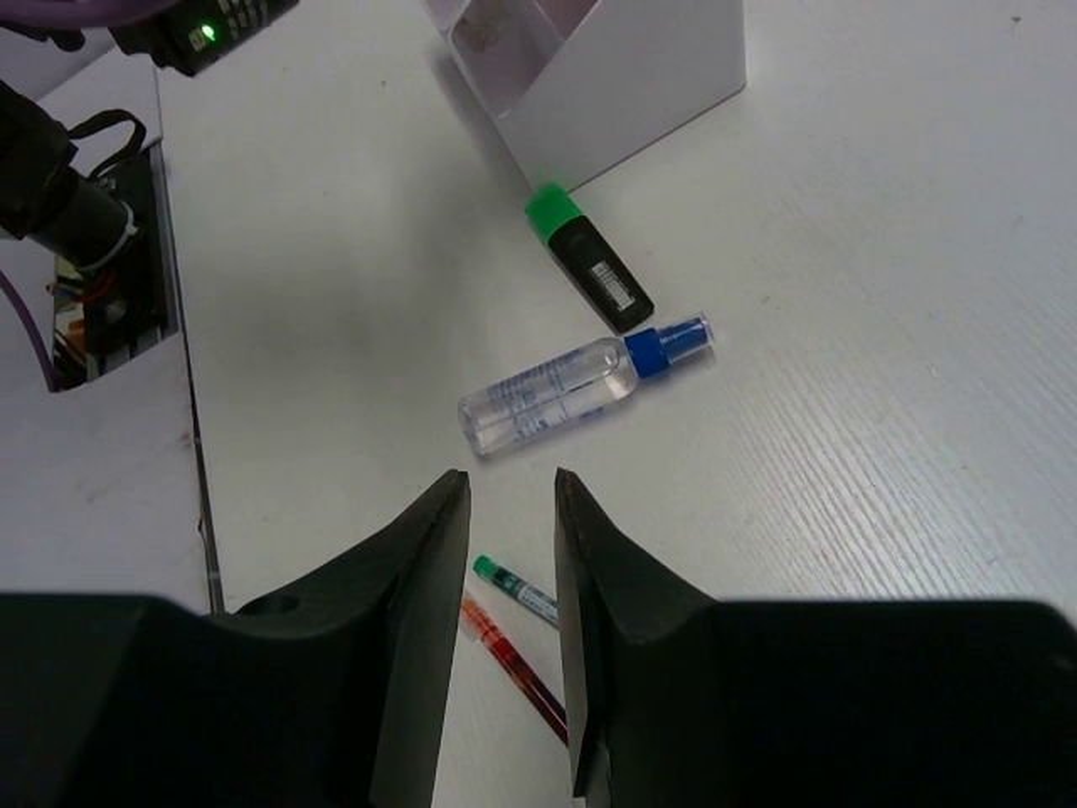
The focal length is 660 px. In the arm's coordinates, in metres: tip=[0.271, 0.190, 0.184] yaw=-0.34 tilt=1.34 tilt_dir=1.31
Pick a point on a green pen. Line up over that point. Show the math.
Green pen: at (535, 601)
Spot straight below the gripper: (646, 605)
Gap right in the picture ≈ -0.051 m
Gap up in the picture ≈ 0.003 m
Picture right, in the arm's axes = (cos(yaw), sin(yaw)) = (cos(-0.34), sin(-0.34)) = (0.943, -0.333)
Picture up, in the arm's axes = (-sin(yaw), cos(yaw)) = (0.333, 0.943)
Move = gap right * picture right + gap up * picture up = -0.051 * (0.943, -0.333) + 0.003 * (0.333, 0.943) = (-0.047, 0.020) m
Target = tip + move = (0.271, 0.190) + (-0.047, 0.020) = (0.224, 0.210) m
Distance to move = sqrt((-0.047)^2 + 0.020^2) = 0.051 m
Lined up before moving (within 0.02 m)? 0.051 >= 0.02, so no
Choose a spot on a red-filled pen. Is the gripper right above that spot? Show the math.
Red-filled pen: at (473, 613)
Spot straight below the gripper: (646, 605)
Gap right in the picture ≈ -0.084 m
Gap up in the picture ≈ 0.000 m
Picture right, in the arm's axes = (cos(yaw), sin(yaw)) = (cos(-0.34), sin(-0.34)) = (0.943, -0.333)
Picture up, in the arm's axes = (-sin(yaw), cos(yaw)) = (0.333, 0.943)
Move = gap right * picture right + gap up * picture up = -0.084 * (0.943, -0.333) + 0.000 * (0.333, 0.943) = (-0.079, 0.028) m
Target = tip + move = (0.271, 0.190) + (-0.079, 0.028) = (0.192, 0.218) m
Distance to move = sqrt((-0.079)^2 + 0.028^2) = 0.084 m
Lined up (within 0.02 m)? 0.084 >= 0.02, so no
